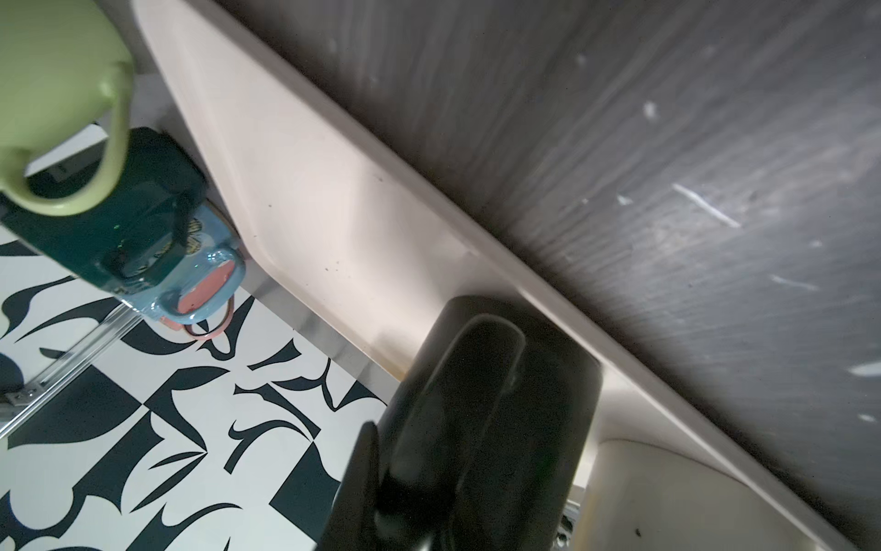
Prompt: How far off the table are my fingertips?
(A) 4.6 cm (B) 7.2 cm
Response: B

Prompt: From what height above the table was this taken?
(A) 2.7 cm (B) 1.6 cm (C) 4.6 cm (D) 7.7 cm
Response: D

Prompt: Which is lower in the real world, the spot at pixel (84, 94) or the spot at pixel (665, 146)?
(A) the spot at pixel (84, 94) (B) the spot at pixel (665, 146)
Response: B

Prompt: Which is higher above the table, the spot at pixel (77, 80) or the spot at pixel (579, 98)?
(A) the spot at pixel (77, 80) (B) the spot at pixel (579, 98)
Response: A

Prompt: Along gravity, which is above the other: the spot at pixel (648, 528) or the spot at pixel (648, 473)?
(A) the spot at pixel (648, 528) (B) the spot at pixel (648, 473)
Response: A

